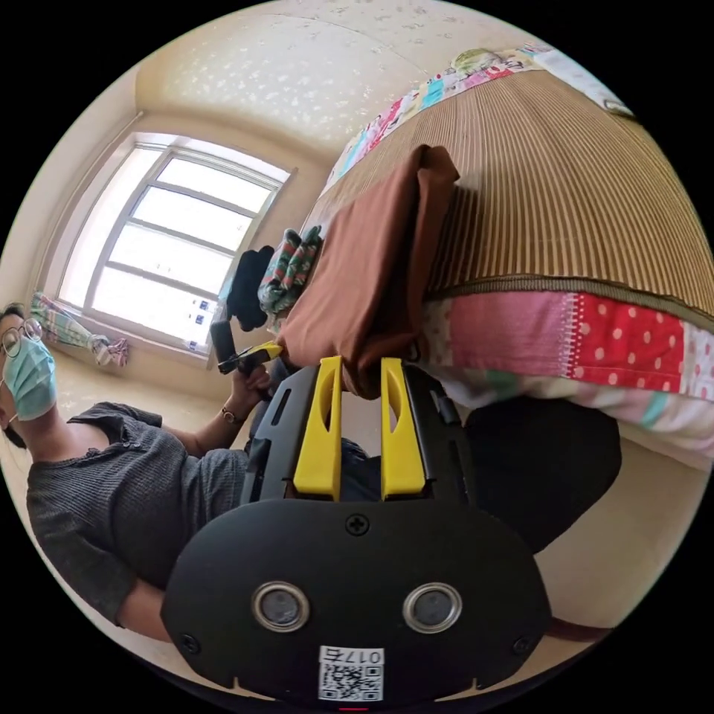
| the point at [213, 308] rearward offset from the point at [479, 378] | 116.3 centimetres. |
| the point at [194, 288] depth value | 126.0 centimetres. |
| farther one between the point at [501, 309] and the point at [246, 295] | The point at [246, 295]. |
| nearer to lens (the point at [531, 264] / the point at [409, 468]) | The point at [409, 468]. |
